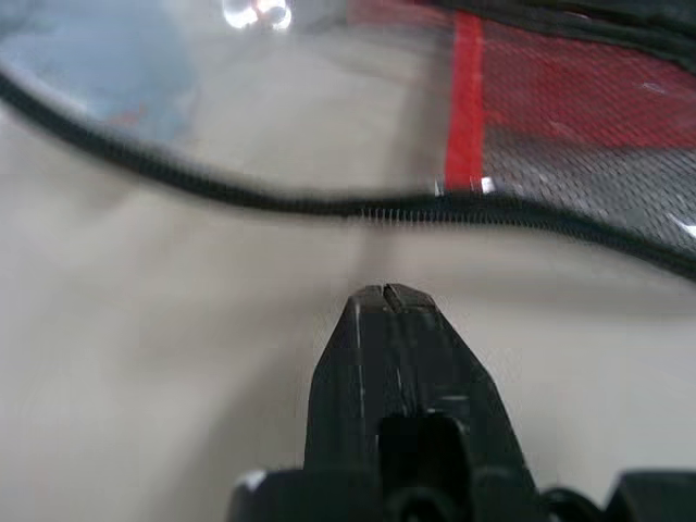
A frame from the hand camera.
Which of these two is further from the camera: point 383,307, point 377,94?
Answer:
Point 377,94.
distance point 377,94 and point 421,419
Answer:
16.1 cm.
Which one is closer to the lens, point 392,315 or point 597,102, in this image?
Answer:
Point 392,315.
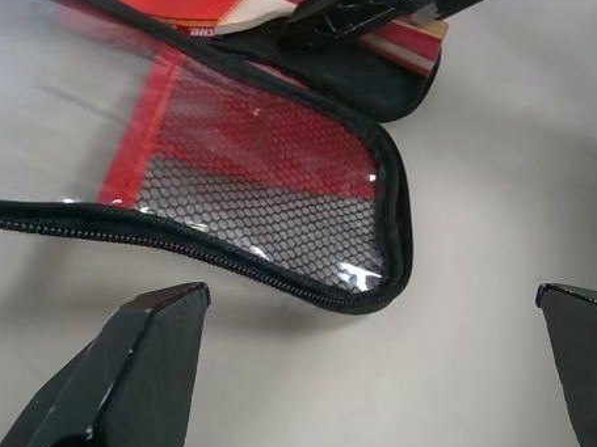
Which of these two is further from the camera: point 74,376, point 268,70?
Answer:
Point 268,70.
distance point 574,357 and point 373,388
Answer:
10.0 cm.
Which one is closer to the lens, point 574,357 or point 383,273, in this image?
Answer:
Point 574,357.
